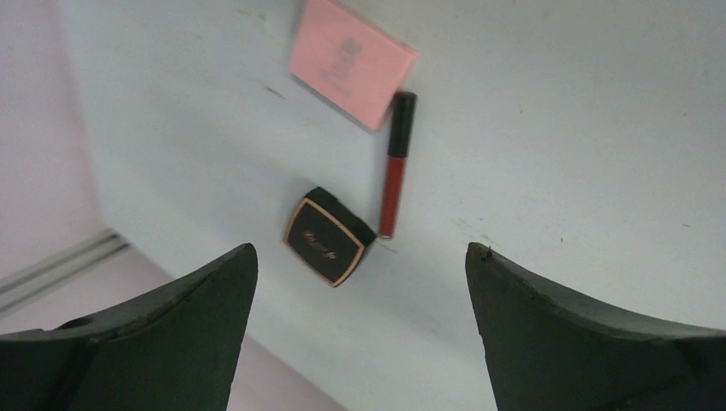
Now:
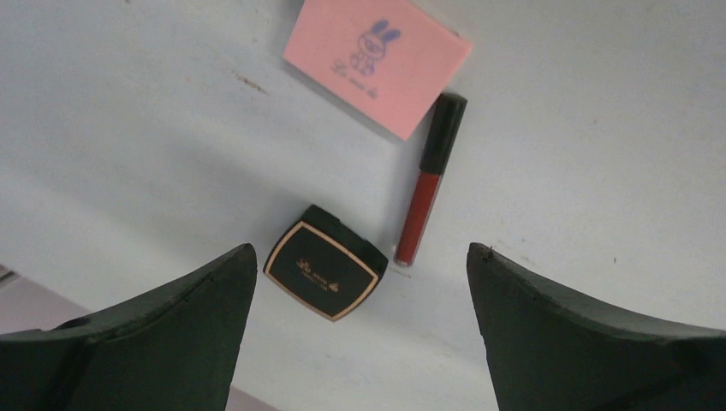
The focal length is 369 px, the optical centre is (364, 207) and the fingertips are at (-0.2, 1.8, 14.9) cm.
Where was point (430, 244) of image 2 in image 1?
[405, 221]
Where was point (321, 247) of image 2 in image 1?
[320, 220]
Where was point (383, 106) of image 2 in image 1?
[357, 104]
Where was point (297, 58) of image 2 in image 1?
[297, 70]
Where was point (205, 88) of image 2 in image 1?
[243, 96]
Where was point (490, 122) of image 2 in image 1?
[439, 115]
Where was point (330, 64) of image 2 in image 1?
[319, 73]
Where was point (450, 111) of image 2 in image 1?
[403, 106]
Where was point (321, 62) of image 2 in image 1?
[313, 72]
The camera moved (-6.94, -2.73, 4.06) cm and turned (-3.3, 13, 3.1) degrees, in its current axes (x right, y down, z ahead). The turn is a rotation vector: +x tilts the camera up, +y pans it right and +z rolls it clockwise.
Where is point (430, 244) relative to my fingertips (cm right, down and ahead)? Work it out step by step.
In image 1: (405, 221)
Lens distortion: small
Without the rotation = (405, 221) rotated by (3.3, -13, -3.1) degrees = (321, 200)
Disparity in x = 321 − 430 = -109 px
Pixels from centre = 321 − 364 = -43 px
Depth = (focal length × move right − pixels from centre × move ahead) / disparity = (369 × (-6.94) − (-43) × 4.06) / (-109) = (-2560.86 − (-174.58)) / (-109) = -2386.28 / (-109) = 21.9 cm
Right of the camera = (x − centre x) × depth / focal length = (430 − 364) × 21.9 / 369 = 3.9 cm
Down from the camera = (y − centre y) × depth / focal length = (244 − 207) × 21.9 / 369 = 2.2 cm
Offset = (right, down, depth) − fingertips = (3.9, 2.2, 21.9) − (-0.2, 1.8, 14.9) = (4.1, 0.4, 7.0) cm
Would closing now pinch that exact spot? no
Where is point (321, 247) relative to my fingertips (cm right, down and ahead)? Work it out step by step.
In image 1: (320, 220)
Lens distortion: small
Without the rotation = (320, 220) rotated by (3.3, -13, -3.1) degrees = (231, 204)
Disparity in x = 231 − 321 = -90 px
Pixels from centre = 231 − 364 = -133 px
Depth = (focal length × move right − pixels from centre × move ahead) / disparity = (369 × (-6.94) − (-133) × 4.06) / (-90) = (-2560.86 − (-539.98)) / (-90) = -2020.88 / (-90) = 22.5 cm
Right of the camera = (x − centre x) × depth / focal length = (321 − 364) × 22.5 / 369 = -2.6 cm
Down from the camera = (y − centre y) × depth / focal length = (247 − 207) × 22.5 / 369 = 2.4 cm
Offset = (right, down, depth) − fingertips = (-2.6, 2.4, 22.5) − (-0.2, 1.8, 14.9) = (-2.4, 0.6, 7.6) cm
Would closing now pinch that exact spot? no
